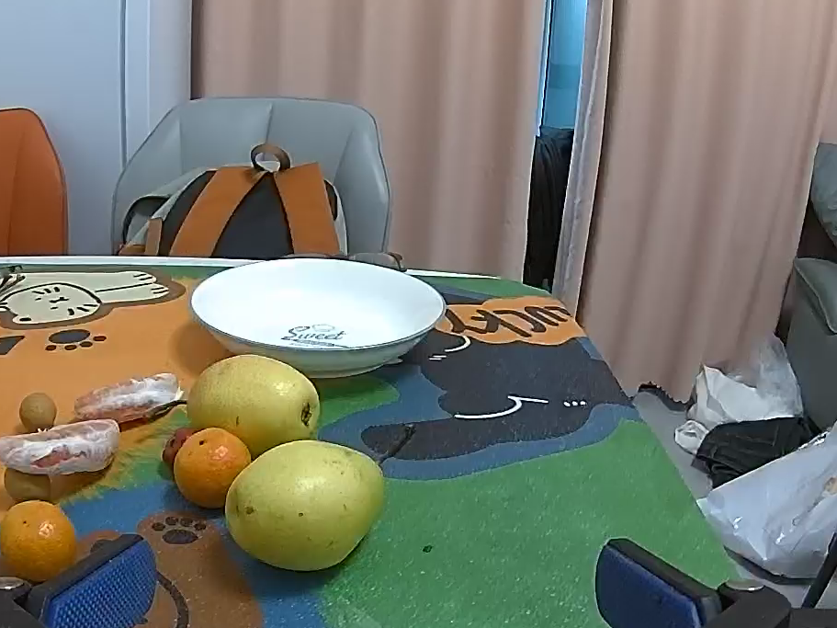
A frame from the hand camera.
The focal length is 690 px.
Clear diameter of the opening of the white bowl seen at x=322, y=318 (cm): 18.6
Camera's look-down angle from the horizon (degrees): 21
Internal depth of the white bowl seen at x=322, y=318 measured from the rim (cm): 3.3
